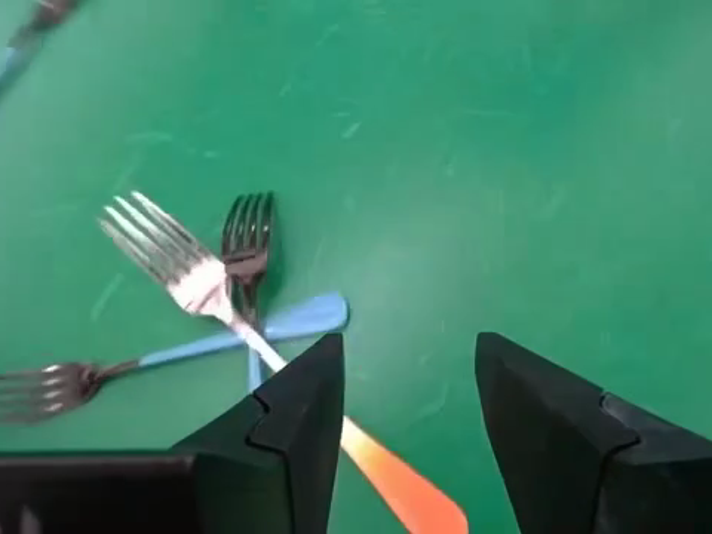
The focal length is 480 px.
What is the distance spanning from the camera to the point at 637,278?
0.212 meters

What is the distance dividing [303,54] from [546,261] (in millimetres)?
175

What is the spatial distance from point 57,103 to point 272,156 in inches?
5.37

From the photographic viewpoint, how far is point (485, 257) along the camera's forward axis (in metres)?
0.223

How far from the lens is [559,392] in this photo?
0.244 ft

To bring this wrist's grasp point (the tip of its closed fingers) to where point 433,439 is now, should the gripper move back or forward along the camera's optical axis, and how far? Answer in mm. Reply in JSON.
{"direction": "forward", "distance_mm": 91}

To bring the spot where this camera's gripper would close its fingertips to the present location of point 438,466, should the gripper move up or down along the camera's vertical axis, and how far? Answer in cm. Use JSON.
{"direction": "down", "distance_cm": 6.2}

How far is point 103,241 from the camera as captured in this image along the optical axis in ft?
0.810

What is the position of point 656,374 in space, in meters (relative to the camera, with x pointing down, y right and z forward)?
(0.045, 0.127, 0.198)

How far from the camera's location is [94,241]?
0.813ft

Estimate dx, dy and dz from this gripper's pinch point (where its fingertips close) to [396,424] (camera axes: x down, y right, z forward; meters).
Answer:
(0.047, 0.005, 0.094)

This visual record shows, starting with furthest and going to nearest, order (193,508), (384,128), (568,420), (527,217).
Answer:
(384,128) > (527,217) > (568,420) > (193,508)

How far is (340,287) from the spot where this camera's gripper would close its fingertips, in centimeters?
11.9

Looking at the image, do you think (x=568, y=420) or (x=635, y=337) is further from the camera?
(x=635, y=337)

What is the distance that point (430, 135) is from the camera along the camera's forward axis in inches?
9.70

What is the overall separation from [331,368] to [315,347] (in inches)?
0.47

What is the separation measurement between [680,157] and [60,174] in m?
0.320

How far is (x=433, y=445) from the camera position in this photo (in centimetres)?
19.9

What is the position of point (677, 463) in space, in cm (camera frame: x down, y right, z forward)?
(2.0, 3.2, 4.7)

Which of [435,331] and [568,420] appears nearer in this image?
[568,420]

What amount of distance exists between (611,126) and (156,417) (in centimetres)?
25.8

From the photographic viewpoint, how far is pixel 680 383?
7.71 inches

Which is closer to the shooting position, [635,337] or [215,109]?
[635,337]

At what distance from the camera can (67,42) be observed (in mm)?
294

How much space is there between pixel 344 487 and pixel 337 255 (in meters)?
0.102

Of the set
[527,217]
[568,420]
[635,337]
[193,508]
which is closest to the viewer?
[193,508]

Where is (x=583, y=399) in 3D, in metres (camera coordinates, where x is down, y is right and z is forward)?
(0.020, 0.035, 0.072)
